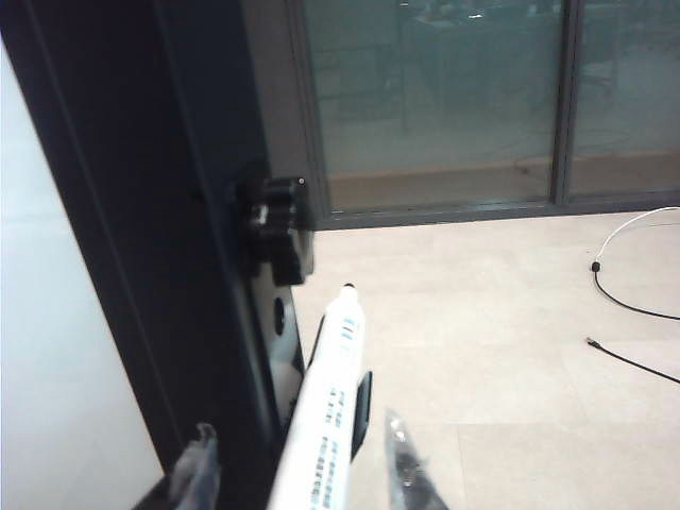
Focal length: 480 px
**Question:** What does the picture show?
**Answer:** A white marker-like pen is near the gripper's tips, beside a dark frame with a knob, with a pale floor, loose cables and glass panels behind.

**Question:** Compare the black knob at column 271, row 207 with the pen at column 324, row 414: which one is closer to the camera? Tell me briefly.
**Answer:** The black knob, I think.

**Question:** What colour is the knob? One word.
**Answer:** Black

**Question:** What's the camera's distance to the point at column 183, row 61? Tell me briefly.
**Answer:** About 6.9 cm from the camera.

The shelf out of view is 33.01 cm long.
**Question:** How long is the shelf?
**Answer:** 33.01 cm

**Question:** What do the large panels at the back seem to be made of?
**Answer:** They seem to be made of glass.

